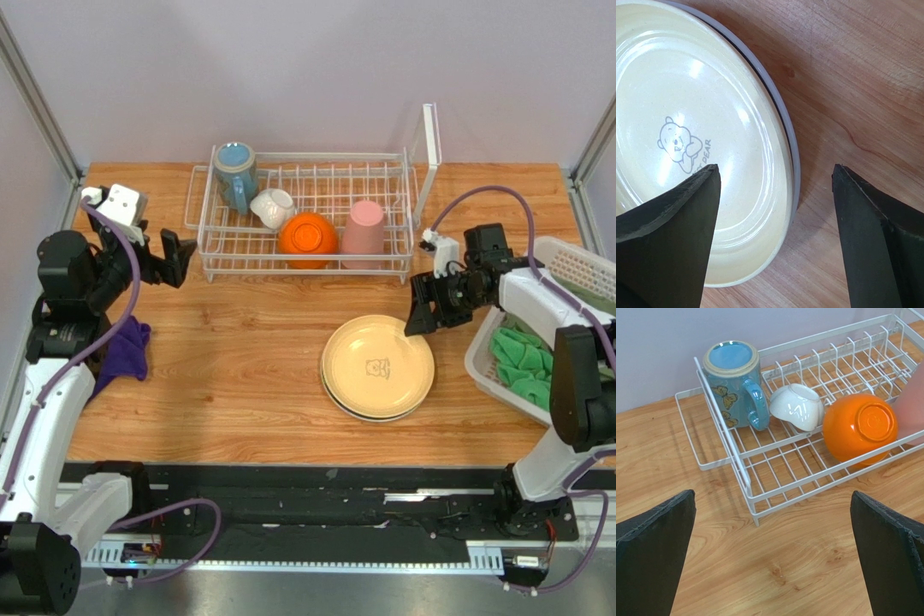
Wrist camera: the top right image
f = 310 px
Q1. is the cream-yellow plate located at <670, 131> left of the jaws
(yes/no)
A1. yes

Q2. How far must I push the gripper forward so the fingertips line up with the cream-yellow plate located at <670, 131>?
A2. 6.2 cm

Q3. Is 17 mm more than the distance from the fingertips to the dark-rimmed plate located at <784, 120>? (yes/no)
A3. no

